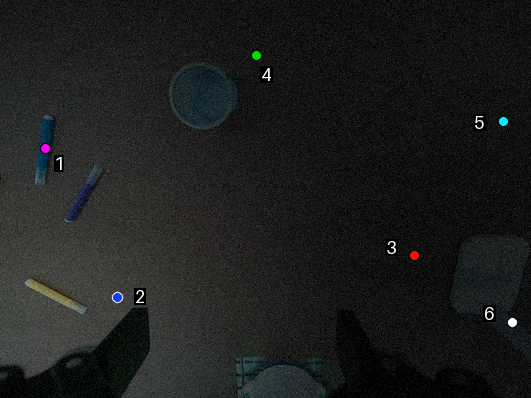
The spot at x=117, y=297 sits 26.9 inches from the camera.
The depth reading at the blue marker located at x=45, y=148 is 22.5 inches.
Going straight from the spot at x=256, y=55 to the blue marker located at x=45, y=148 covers 16.2 inches.
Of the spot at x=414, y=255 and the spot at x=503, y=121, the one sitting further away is the spot at x=414, y=255.
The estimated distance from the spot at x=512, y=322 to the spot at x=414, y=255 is 8.0 inches.
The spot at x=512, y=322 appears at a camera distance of 22.9 inches.
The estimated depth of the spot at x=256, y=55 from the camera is 20.4 inches.
